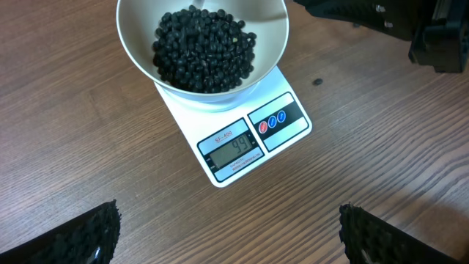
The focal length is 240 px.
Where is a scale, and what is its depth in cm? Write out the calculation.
Location: (238, 130)
Opposite edges: (186, 137), (285, 79)
Apparent size = √((285 - 186)² + (137 - 79)²) = 115 px
Real size ≈ 14.9 cm
Depth = focal length · real size / apparent size = 240 · 14.9 / 115 = 31.1 cm
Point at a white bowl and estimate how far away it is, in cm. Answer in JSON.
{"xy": [262, 13], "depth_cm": 27.7}
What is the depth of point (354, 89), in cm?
35.4
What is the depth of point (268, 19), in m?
0.27
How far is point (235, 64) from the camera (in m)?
0.29
